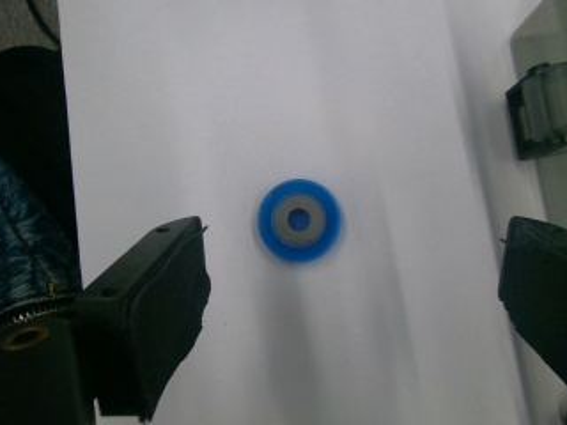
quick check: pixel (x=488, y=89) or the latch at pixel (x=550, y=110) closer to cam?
The latch at pixel (x=550, y=110).
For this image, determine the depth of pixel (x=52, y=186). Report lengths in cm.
24.8 cm.
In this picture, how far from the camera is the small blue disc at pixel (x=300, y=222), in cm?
13.5 cm.
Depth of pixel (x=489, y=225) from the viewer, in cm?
13.7 cm.
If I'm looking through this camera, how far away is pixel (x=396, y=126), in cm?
14.3 cm.
